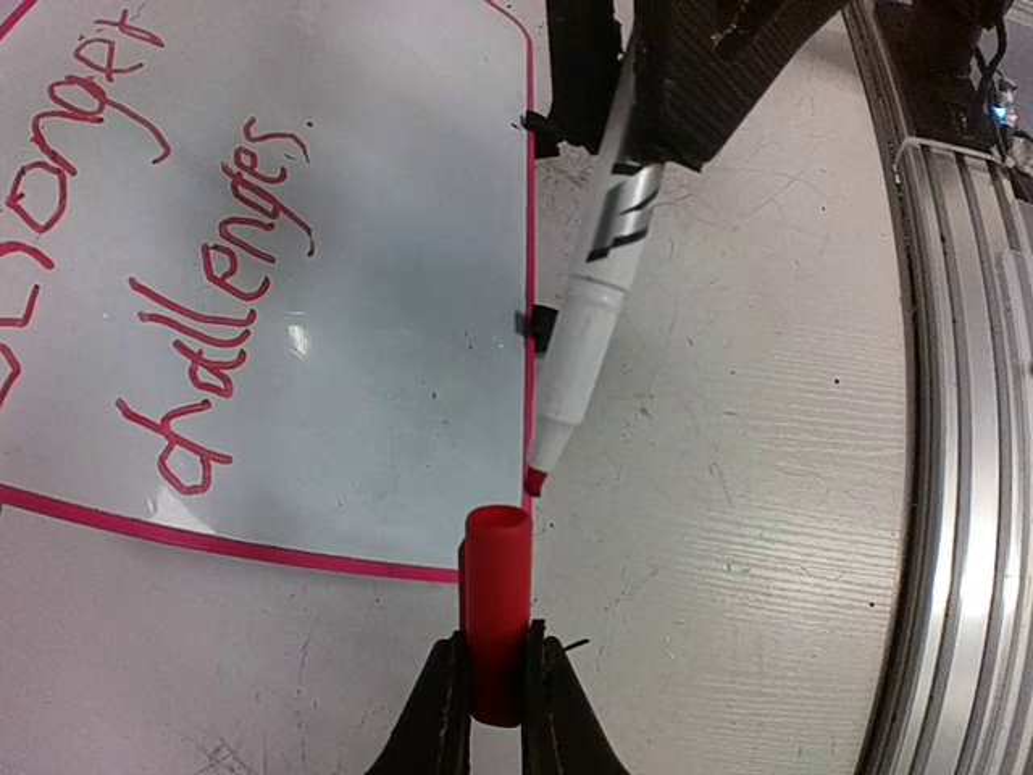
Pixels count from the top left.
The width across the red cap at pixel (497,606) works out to 11 mm.
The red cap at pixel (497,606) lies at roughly 83 mm from the camera.
